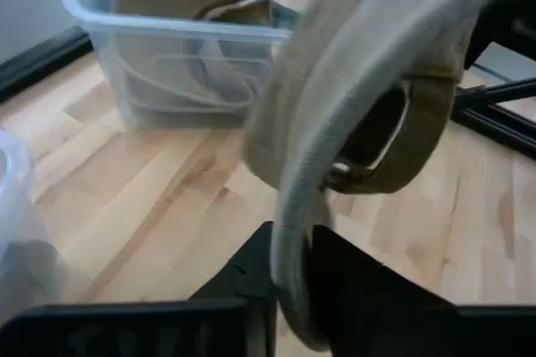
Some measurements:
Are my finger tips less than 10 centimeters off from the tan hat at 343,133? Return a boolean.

True

